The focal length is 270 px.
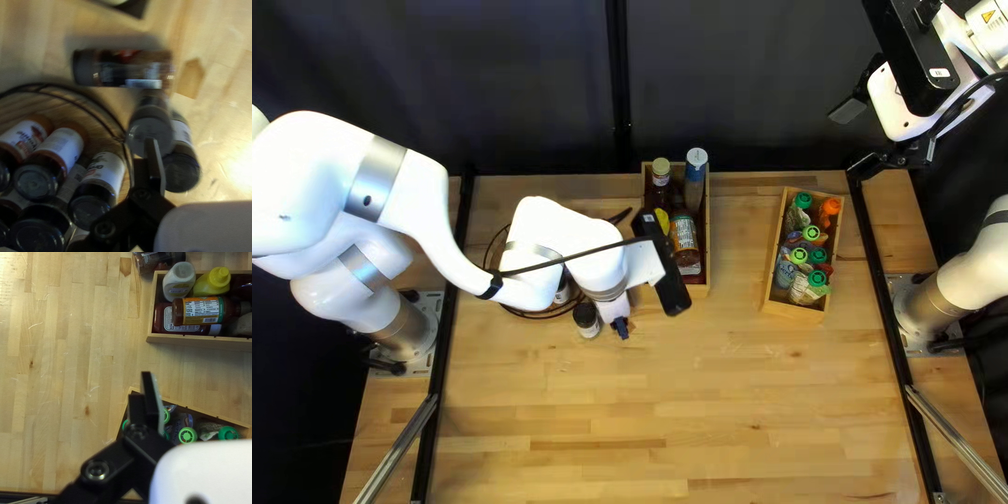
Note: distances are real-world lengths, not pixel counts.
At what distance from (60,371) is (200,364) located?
1.089 ft

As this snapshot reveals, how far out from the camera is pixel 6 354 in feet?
2.098

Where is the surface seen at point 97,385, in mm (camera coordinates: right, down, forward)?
(-67, 19, 638)

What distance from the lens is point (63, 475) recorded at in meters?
0.625

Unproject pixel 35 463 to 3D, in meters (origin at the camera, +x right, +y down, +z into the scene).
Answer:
(-0.211, 0.200, 0.626)

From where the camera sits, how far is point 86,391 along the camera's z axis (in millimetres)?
637

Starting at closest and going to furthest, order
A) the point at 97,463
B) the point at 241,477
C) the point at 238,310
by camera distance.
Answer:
the point at 241,477, the point at 97,463, the point at 238,310

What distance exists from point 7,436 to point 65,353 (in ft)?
0.782

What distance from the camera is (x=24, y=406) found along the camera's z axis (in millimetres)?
633

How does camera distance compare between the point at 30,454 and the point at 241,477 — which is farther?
the point at 30,454

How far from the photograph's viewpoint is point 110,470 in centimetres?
10.3

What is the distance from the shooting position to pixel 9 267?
2.138ft

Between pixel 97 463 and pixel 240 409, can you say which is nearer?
pixel 97 463

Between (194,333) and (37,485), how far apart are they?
496 millimetres

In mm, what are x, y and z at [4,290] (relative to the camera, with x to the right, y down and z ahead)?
(-294, -214, 648)

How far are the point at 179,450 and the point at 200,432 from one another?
46.2 centimetres

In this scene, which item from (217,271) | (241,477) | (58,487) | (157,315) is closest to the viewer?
(241,477)

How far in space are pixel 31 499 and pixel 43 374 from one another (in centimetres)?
27.8

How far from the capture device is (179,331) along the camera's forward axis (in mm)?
579

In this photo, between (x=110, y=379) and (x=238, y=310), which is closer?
(x=238, y=310)

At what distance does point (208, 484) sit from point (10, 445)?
63.7cm

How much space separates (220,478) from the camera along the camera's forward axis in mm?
78

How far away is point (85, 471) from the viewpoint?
0.337 ft
